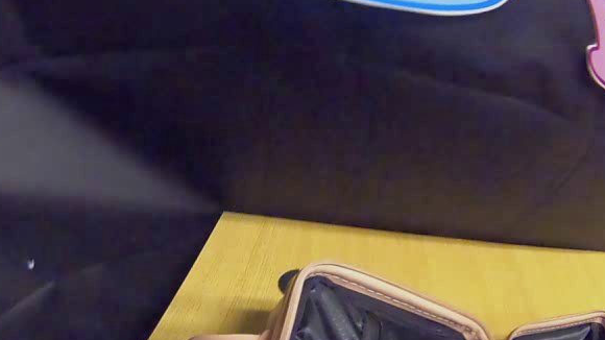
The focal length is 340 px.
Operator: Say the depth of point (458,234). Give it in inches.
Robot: 16.7 inches
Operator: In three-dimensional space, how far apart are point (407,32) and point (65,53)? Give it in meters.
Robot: 0.330 meters
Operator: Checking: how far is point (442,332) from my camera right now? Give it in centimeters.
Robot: 23.4 centimeters
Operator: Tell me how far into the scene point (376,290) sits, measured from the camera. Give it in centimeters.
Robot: 23.9 centimeters
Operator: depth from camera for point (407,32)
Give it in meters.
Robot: 0.270 meters
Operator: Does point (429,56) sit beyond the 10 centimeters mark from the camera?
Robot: yes
